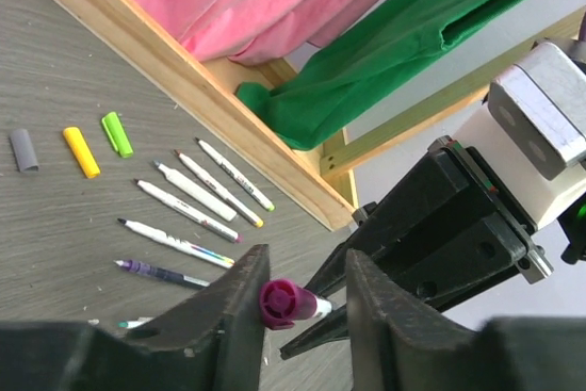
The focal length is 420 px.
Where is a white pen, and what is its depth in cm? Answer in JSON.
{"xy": [190, 164], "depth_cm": 44.4}
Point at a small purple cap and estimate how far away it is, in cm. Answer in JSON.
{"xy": [287, 303], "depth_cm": 12.1}
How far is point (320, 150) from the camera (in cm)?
75.9
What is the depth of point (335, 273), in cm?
20.6
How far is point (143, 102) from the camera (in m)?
0.43
